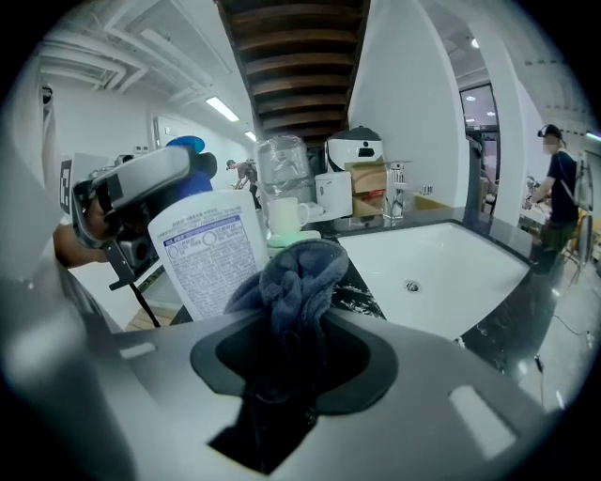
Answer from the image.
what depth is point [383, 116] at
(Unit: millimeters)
1032 millimeters.

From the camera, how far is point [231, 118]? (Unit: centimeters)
234.8 centimeters.

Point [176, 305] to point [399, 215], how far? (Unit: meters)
1.593 meters.

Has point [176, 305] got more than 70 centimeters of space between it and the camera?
Yes.

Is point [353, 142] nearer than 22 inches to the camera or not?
No.

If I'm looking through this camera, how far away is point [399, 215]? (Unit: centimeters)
38.8 centimeters.

